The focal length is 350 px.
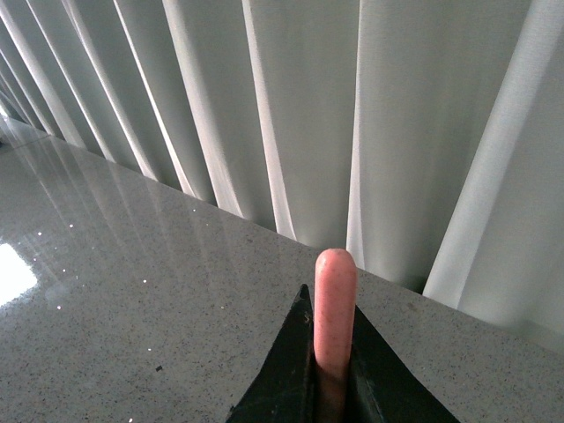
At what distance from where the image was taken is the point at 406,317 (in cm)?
45.7

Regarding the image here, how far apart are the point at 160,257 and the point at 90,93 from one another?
0.44 m

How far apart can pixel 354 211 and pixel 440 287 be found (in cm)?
15.0

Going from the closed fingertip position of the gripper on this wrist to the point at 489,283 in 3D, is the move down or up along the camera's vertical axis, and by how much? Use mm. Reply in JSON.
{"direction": "down", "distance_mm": 56}

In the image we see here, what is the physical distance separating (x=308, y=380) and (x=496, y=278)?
410mm

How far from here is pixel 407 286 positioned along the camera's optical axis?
0.51m

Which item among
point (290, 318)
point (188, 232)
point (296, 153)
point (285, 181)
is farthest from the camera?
point (188, 232)

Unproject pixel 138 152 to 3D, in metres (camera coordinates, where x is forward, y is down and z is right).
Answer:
(0.778, -0.141, -0.319)

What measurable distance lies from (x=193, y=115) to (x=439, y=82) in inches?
15.15

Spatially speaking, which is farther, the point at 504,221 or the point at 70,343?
the point at 70,343

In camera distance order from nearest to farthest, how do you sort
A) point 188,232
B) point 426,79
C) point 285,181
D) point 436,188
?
point 426,79, point 436,188, point 285,181, point 188,232

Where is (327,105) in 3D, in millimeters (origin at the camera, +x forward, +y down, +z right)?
(430, -136, 55)

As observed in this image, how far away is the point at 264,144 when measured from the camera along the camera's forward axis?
19.61 inches

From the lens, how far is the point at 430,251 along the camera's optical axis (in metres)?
0.47

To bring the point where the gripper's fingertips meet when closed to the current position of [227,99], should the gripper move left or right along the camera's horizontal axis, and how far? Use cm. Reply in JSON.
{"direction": "left", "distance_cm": 8.7}

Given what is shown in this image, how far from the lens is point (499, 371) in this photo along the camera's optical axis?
0.39 metres

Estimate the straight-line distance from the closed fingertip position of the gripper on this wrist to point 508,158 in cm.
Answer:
27.8

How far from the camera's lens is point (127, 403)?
16.11 inches

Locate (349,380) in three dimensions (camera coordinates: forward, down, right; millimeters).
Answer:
(71, 33, 14)

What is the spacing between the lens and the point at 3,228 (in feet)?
2.50

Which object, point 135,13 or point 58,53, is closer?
point 135,13

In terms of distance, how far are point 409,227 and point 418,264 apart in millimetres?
68

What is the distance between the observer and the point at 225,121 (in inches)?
21.33

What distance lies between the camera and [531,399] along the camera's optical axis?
361 millimetres

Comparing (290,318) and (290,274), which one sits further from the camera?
(290,274)

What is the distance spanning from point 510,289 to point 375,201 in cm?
18.2

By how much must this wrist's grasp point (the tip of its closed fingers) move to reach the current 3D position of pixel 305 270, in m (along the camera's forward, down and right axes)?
(0.450, 0.062, 0.028)
